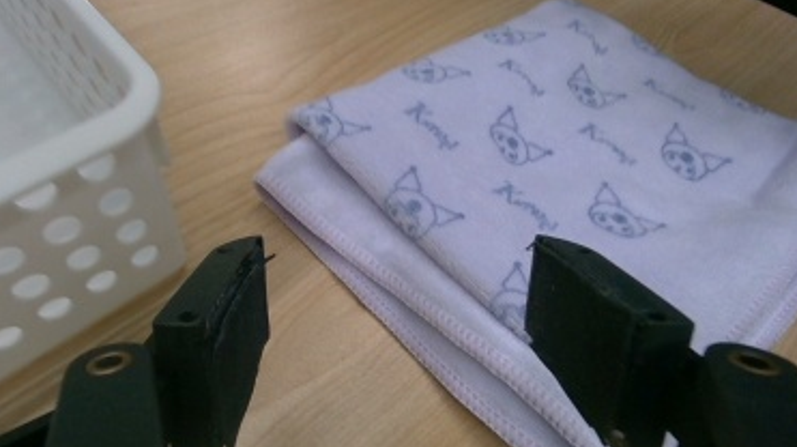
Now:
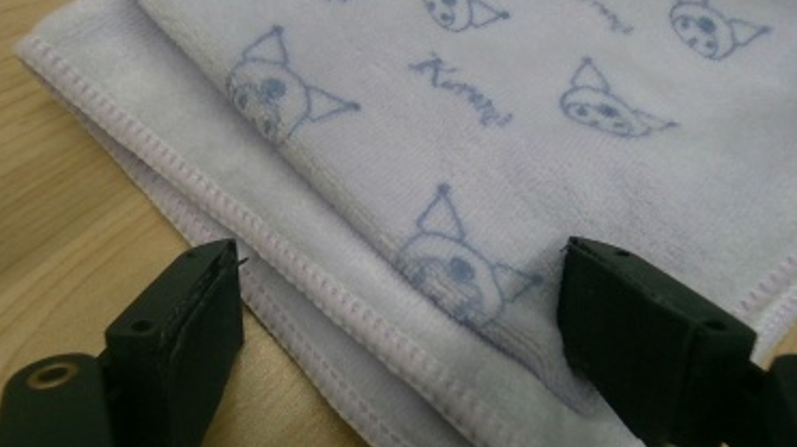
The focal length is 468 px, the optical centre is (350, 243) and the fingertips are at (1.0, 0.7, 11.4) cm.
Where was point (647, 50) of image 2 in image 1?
[646, 175]
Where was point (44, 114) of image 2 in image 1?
[257, 214]
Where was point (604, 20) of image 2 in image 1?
[616, 155]
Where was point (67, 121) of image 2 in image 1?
[272, 218]
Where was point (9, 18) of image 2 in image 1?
[230, 153]
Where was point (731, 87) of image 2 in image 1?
[704, 199]
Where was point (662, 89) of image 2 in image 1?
[656, 202]
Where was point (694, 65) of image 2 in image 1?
[679, 185]
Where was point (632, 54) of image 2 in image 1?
[635, 178]
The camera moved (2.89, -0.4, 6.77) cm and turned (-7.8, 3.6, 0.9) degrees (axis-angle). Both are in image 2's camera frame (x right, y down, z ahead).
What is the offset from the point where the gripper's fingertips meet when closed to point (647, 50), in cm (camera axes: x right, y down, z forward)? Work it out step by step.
In image 1: (646, 175)
Lens distortion: small
With the camera's turn undone = (646, 175) rotated by (7.8, -3.6, -0.9) degrees = (613, 108)
Disparity in y = 108 - 50 = 58 px
Pixels from centre = 108 - 243 = -135 px
Depth = (focal length * move down - pixels from centre * move ahead) / disparity = (468 * (-0.4) - (-135) * 6.77) / 58 = (-187.2 - (-913.95)) / 58 = 726.75 / 58 = 12.5 cm
Right of the camera = (x - centre x) * depth / focal length = (647 - 350) * 12.5 / 468 = 7.9 cm
Down from the camera = (y - centre y) * depth / focal length = (50 - 243) * 12.5 / 468 = -5.2 cm
From the fingertips = (right, down, depth) - fingertips = (7.9, -5.2, 12.5) - (1.0, 0.7, 11.4) = (6.9, -5.9, 1.1) cm
Would the fingertips close on that exact spot? no
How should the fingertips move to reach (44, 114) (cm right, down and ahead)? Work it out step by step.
In image 1: (257, 214)
Lens distortion: small
With the camera's turn undone = (257, 214) rotated by (7.8, -3.6, -0.9) degrees = (223, 150)
Disparity in x = 223 - 44 = 179 px
Pixels from centre = 223 - 350 = -127 px
Depth = (focal length * move right - pixels from centre * move ahead) / disparity = (468 * 2.89 - (-127) * 6.77) / 179 = (1352.52 - (-859.79)) / 179 = 2212.31 / 179 = 12.4 cm
Right of the camera = (x - centre x) * depth / focal length = (44 - 350) * 12.4 / 468 = -8.1 cm
Down from the camera = (y - centre y) * depth / focal length = (114 - 243) * 12.4 / 468 = -3.4 cm
From the fingertips = (right, down, depth) - fingertips = (-8.1, -3.4, 12.4) - (1.0, 0.7, 11.4) = (-9.1, -4.1, 1.0) cm
Would the fingertips close on that exact spot? no
